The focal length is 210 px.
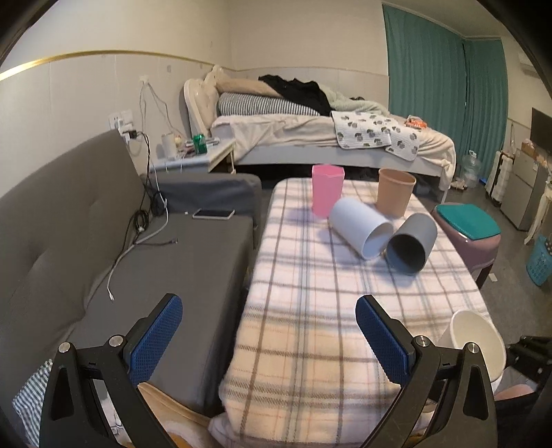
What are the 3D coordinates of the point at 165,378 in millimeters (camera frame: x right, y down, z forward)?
(-221, 307, 344)

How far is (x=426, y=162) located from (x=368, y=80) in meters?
1.739

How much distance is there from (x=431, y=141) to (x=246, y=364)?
1.801 meters

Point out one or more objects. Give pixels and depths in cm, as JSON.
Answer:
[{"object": "pink cup", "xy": [327, 192], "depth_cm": 38.6}, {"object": "tan cup", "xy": [395, 196], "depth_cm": 38.3}, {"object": "bed", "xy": [328, 137], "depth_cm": 132.4}, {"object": "phone", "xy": [213, 214], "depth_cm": 83.4}, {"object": "white cup", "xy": [358, 227], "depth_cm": 29.8}, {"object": "grey sofa", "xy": [103, 248], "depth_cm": 58.0}]

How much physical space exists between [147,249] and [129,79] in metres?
0.905

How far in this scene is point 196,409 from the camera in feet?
1.009

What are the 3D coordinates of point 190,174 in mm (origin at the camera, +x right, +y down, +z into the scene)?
(-336, -269, 855)

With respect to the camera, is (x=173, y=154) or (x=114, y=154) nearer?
(x=114, y=154)

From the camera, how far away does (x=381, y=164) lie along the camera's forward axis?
1.341m

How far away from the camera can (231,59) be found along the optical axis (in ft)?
6.565

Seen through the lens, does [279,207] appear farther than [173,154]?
No

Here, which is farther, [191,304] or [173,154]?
[173,154]

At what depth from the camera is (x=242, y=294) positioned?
62.3 cm

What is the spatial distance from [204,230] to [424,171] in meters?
1.639

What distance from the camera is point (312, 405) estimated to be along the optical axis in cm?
15.7

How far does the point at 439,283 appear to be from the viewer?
0.254 meters

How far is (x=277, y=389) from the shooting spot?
0.176m

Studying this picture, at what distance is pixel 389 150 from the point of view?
1.256 metres
